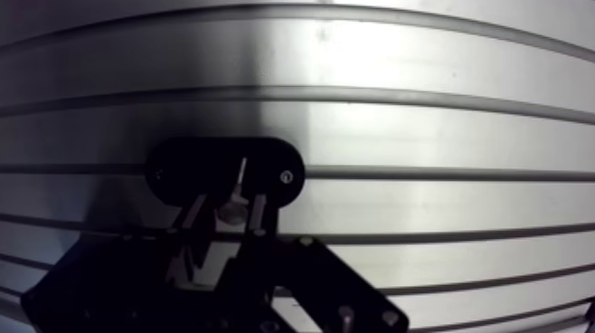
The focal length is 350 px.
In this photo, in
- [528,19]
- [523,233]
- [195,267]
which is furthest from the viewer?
[523,233]

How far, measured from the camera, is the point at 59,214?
236mm

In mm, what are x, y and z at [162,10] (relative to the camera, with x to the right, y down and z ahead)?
(-83, -96, 186)

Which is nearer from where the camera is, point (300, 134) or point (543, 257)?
point (300, 134)

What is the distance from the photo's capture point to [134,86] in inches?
7.98

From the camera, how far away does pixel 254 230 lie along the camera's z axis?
0.139m

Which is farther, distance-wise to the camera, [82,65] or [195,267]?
[82,65]

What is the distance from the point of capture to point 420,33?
190mm

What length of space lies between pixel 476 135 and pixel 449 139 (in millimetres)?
21

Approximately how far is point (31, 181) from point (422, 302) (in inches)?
13.51

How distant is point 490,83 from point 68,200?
12.68 inches

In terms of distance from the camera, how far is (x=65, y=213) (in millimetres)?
235

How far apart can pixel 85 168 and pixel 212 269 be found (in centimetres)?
12.5

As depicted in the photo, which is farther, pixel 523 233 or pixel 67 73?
pixel 523 233

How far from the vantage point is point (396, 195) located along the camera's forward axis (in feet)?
0.740

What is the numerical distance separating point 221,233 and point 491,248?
0.210 m

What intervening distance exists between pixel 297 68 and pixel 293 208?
91mm

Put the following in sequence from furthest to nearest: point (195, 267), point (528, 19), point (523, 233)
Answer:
point (523, 233), point (528, 19), point (195, 267)

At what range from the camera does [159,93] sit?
0.688 feet

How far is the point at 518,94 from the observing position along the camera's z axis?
199 millimetres

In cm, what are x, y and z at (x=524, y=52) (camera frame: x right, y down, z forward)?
(15.4, -7.8, 19.0)

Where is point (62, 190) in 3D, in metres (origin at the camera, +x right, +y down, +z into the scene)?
(-0.186, 0.018, 0.229)

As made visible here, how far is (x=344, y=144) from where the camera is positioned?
21.5cm
